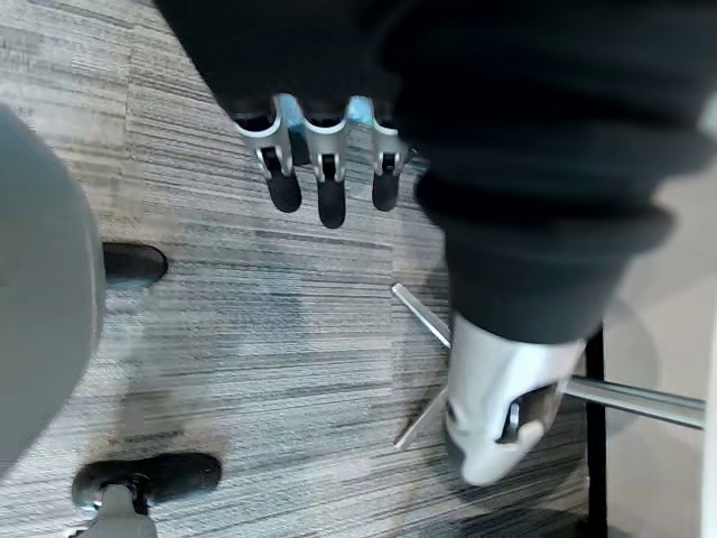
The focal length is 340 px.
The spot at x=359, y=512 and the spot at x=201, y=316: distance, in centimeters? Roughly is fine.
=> 47 centimeters
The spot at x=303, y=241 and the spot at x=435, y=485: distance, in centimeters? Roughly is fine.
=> 58 centimeters
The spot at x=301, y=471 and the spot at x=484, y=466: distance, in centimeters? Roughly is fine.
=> 60 centimeters
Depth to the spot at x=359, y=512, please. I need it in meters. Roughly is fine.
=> 0.64 meters
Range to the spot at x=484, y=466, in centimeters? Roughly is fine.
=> 10 centimeters
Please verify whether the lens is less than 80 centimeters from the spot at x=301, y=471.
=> Yes
